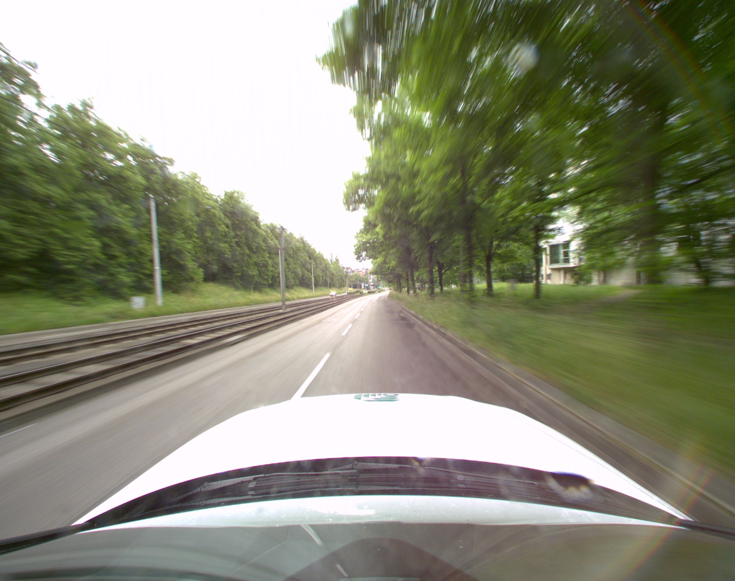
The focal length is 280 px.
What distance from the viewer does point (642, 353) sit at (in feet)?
11.1

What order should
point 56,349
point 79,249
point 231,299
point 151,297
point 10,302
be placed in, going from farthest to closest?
point 231,299 → point 151,297 → point 79,249 → point 10,302 → point 56,349

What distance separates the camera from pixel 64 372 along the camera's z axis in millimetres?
5849

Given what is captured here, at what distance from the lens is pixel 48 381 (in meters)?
5.27

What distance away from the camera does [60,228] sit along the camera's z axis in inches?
732

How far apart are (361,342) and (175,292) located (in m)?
31.2

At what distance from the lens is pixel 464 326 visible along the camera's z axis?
800 centimetres

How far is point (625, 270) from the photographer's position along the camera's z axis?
3.55 m

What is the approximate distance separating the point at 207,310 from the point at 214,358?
89.3ft

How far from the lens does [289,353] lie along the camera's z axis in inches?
273

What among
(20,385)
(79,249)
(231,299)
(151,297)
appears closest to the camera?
(20,385)

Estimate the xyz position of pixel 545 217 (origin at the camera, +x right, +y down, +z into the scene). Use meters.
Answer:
(10.67, -4.35, 16.97)

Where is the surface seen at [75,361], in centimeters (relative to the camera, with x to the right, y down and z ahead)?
(-660, 159, 611)

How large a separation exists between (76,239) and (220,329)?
16896mm

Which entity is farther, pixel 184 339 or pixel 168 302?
pixel 168 302

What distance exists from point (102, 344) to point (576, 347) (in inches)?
495

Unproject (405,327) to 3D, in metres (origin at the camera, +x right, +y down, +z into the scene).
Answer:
(1.39, 1.61, 11.63)

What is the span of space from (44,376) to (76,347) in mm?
3438

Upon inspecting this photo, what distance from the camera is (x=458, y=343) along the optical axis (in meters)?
7.17

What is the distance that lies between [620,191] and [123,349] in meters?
10.8

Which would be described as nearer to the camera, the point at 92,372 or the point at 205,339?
the point at 92,372

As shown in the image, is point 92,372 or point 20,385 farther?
point 92,372

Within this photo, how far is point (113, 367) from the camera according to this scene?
542cm
